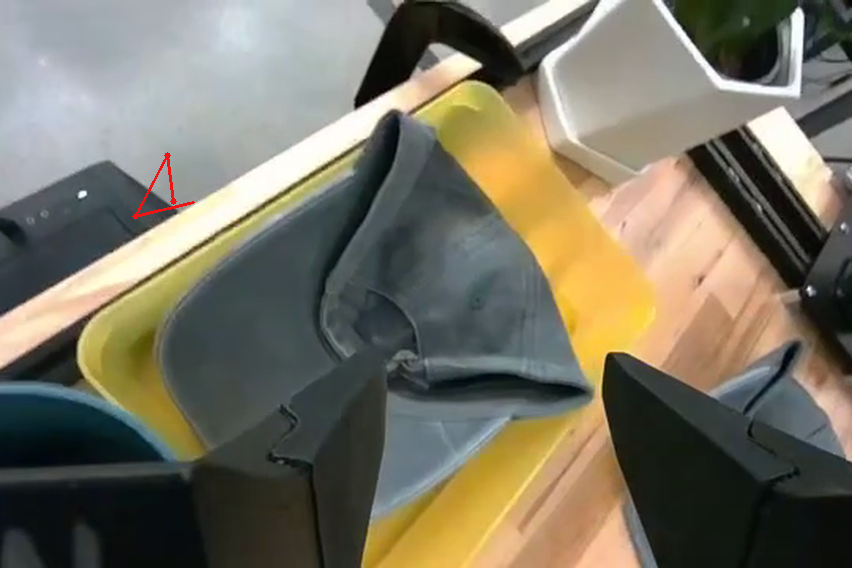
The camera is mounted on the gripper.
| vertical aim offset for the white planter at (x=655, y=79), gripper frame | Up: 7 centimeters |
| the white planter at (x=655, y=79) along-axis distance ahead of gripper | 25 centimeters |
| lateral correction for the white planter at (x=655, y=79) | Right |
